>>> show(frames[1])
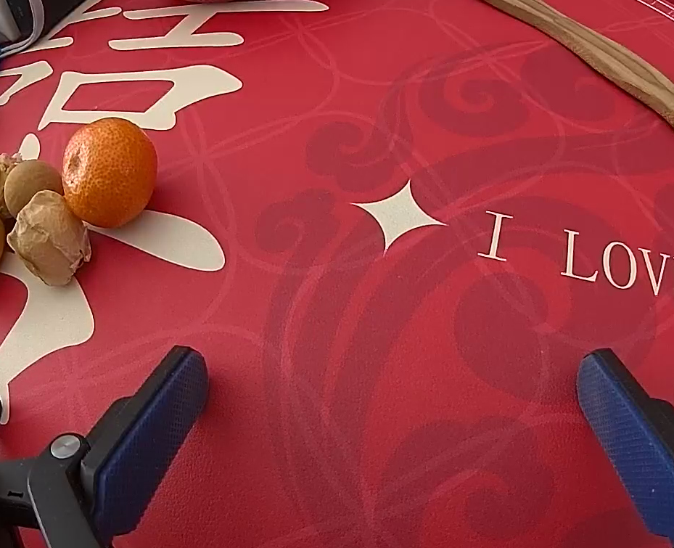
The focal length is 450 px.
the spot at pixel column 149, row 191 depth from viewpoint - 5.6 inches
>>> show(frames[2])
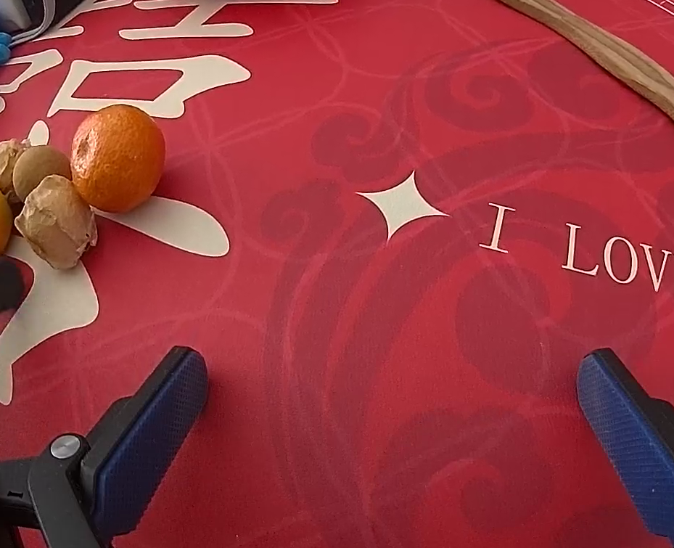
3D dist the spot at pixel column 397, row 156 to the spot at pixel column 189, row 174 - 3.0 inches
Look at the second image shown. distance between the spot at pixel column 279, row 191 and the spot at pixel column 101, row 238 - 2.7 inches
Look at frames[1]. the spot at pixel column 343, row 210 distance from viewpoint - 5.7 inches
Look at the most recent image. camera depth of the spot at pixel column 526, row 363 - 4.5 inches
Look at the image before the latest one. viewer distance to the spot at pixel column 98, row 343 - 5.0 inches
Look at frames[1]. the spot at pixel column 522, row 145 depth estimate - 6.0 inches
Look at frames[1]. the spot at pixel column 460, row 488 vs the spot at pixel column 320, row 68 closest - The spot at pixel column 460, row 488
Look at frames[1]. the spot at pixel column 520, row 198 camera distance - 5.5 inches
